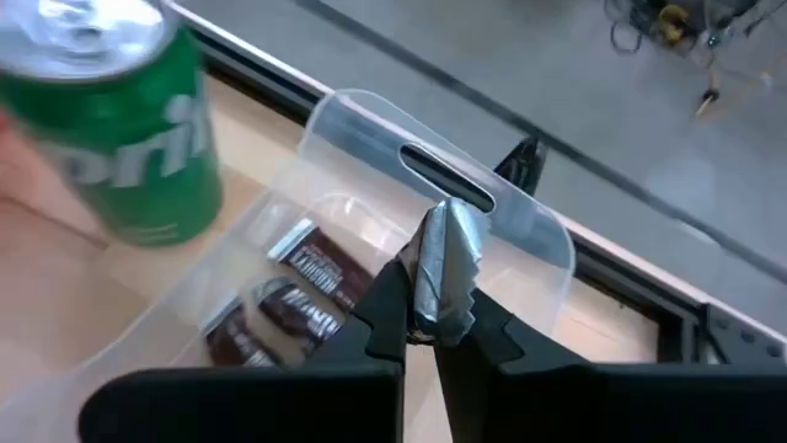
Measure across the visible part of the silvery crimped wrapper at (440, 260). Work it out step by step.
True span ≈ 3.0 cm
Edge pixels: (427, 342), (450, 198)
Span in the image = sqrt((450 - 427)^2 + (342 - 198)^2) = 146 px
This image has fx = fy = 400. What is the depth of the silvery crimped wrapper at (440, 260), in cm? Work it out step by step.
Distance = focal length * true span / span in the image = 400 * 3.0 / 146 = 8.2 cm
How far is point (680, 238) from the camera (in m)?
1.502
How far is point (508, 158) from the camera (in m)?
0.286
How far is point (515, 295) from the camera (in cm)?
25.7
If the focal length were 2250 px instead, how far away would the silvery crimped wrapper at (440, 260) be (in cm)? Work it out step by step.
Distance = focal length * true span / span in the image = 2250 * 3.0 / 146 = 46.2 cm
